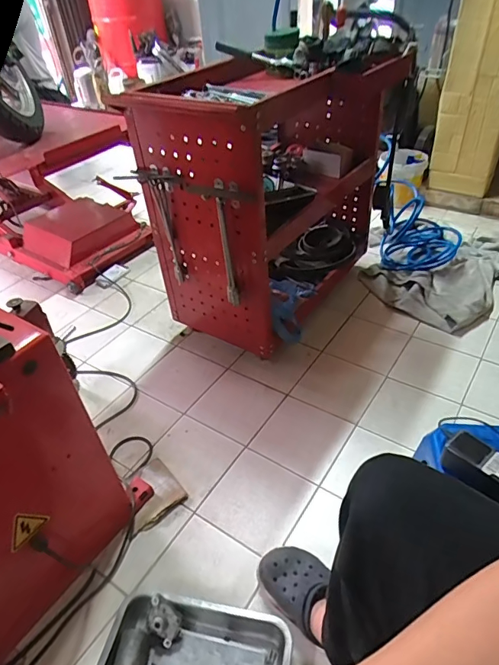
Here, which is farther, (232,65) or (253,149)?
(232,65)

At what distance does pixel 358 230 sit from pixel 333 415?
0.825m

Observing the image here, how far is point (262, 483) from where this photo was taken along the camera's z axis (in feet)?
3.456

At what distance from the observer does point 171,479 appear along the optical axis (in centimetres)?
107.2

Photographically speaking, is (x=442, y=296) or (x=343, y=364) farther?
(x=442, y=296)

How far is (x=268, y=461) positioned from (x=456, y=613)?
0.816m

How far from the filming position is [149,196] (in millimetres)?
1157

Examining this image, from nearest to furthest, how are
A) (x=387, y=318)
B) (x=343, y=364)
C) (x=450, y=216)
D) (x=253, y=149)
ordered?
(x=253, y=149), (x=343, y=364), (x=387, y=318), (x=450, y=216)

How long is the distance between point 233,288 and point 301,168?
60.8 centimetres

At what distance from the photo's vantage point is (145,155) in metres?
1.089

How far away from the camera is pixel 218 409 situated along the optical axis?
1227 millimetres

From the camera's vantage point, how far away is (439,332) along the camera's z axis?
143.0 cm

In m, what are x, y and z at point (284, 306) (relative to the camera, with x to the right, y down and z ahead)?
(0.098, -0.072, 1.274)

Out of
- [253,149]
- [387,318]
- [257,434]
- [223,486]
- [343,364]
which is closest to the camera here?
[253,149]

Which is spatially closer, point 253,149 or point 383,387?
point 253,149

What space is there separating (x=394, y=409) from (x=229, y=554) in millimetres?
570

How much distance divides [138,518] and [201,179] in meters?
0.773

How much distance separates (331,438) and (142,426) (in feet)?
1.629

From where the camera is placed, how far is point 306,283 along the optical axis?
59.11 inches

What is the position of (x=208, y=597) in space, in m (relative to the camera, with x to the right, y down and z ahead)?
(-0.078, 0.506, 0.860)

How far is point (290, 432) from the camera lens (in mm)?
1164

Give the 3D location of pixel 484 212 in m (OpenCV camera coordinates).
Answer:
(1.110, -0.569, 2.133)

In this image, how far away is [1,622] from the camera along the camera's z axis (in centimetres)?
78.7
